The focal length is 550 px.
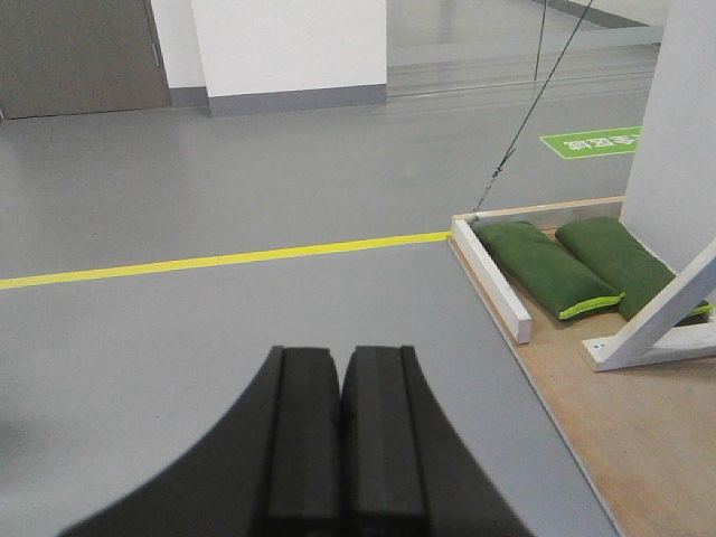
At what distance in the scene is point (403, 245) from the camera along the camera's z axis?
5.871 ft

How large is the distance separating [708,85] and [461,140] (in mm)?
1221

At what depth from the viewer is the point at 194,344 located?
144.1 centimetres

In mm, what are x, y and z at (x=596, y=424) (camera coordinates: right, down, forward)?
(525, 375, 1152)

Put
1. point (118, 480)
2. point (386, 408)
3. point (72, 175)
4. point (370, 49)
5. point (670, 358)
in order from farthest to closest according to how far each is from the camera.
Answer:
point (370, 49)
point (72, 175)
point (670, 358)
point (118, 480)
point (386, 408)

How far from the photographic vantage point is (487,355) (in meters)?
1.354

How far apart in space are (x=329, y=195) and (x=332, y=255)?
426 mm

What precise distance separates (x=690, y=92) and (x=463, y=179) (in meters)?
0.886

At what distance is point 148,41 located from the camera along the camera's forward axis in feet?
9.656

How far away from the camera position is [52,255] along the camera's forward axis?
1855mm

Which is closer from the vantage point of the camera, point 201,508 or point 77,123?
point 201,508

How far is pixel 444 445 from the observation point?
0.100 metres

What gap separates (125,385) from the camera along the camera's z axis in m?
1.330

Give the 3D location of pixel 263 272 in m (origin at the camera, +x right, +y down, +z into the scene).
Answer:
(-0.248, 0.088, 1.705)

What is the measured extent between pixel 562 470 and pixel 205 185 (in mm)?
1677

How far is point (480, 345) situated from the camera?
138.2cm

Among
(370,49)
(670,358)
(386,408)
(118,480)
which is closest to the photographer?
(386,408)

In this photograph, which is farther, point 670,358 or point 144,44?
point 144,44

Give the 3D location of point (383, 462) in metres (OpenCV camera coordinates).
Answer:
(0.007, 0.037, 0.094)

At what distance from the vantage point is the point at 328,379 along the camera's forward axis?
0.124m

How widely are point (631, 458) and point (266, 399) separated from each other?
119.1 centimetres

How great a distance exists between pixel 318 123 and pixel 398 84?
0.711m

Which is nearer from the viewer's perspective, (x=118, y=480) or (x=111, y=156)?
(x=118, y=480)
